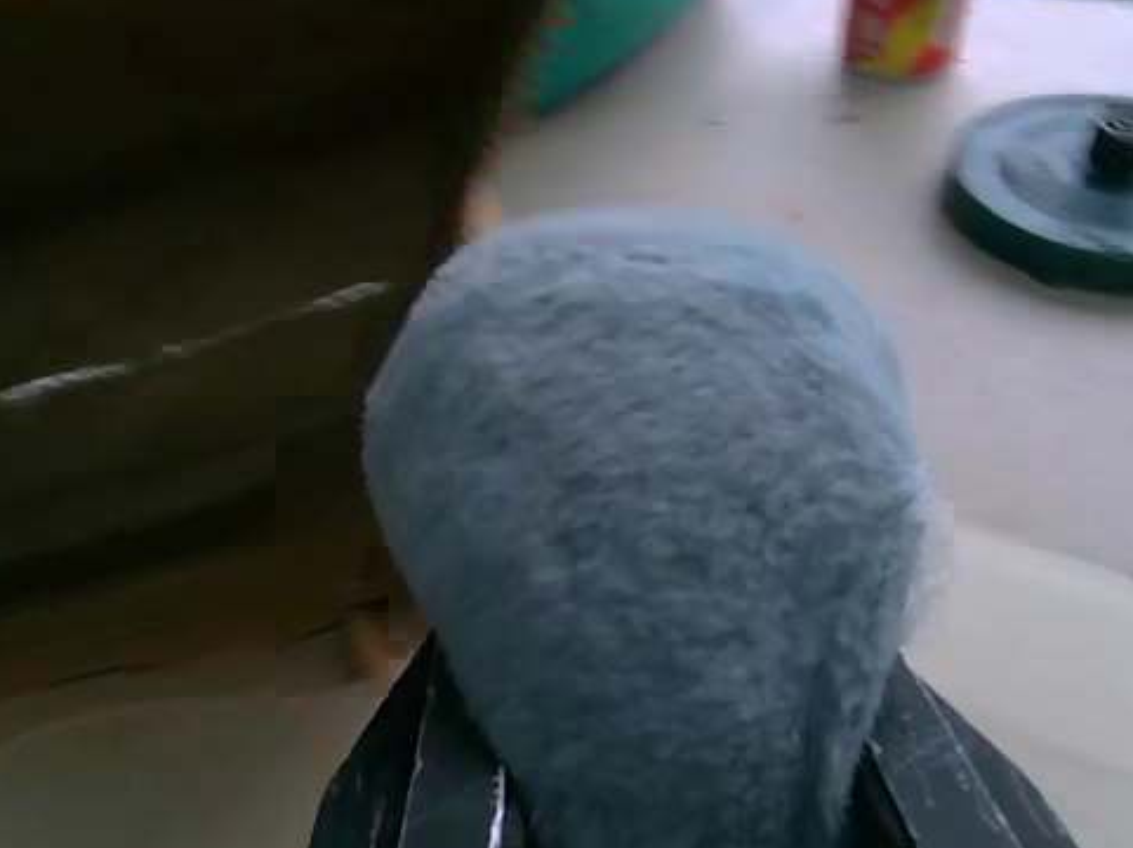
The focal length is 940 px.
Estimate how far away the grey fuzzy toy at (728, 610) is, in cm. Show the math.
True size ≈ 3.3 cm
Edges: (467, 700), (921, 544)
Size in pixels = √((921 − 467)² + (700 − 544)²) = 480 px
Distance from the camera = focal length × true size / size in pixels = 940 × 3.3 / 480 = 6.5 cm
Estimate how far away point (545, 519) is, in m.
0.064
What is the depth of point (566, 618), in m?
0.062
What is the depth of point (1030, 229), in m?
0.301
